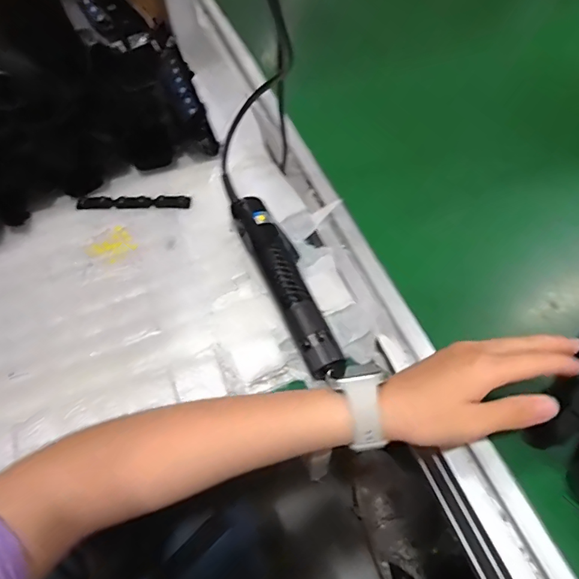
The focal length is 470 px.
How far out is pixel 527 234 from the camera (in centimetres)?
67.9

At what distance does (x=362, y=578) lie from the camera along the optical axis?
99.9cm

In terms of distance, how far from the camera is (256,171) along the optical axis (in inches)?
21.00

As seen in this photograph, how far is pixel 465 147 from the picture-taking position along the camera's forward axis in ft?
2.14

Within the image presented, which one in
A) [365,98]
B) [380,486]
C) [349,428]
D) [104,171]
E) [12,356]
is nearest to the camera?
[349,428]

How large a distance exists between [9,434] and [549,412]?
1.366 ft

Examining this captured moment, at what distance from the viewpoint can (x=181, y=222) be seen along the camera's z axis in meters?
0.50

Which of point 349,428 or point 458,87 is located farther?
point 458,87

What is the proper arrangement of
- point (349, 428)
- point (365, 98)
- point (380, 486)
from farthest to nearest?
point (380, 486) → point (365, 98) → point (349, 428)

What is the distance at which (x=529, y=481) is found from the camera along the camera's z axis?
0.37 meters

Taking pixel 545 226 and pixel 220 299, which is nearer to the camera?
pixel 220 299

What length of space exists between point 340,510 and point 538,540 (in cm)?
76.6

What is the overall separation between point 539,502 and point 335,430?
0.591ft

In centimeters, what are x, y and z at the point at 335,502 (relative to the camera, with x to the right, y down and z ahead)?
(10.5, 48.1, 105.8)

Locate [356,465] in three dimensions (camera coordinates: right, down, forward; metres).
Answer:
(0.132, 0.343, 0.914)

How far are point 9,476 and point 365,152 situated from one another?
544 mm

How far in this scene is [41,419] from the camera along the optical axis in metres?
0.40

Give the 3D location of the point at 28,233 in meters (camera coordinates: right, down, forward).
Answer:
(-0.281, -0.060, 0.504)

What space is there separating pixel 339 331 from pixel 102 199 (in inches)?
11.80

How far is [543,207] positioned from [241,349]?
1.641 ft

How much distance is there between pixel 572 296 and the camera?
67.0 cm

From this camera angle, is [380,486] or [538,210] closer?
[538,210]

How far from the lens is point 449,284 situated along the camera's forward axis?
28.25 inches
